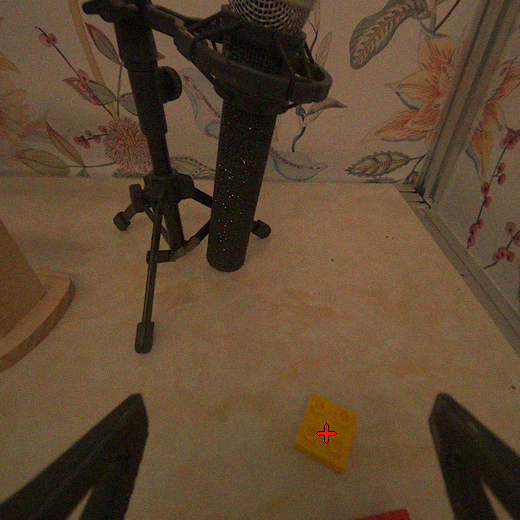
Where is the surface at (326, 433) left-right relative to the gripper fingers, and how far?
23 millimetres right
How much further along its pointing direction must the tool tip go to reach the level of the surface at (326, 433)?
52 millimetres
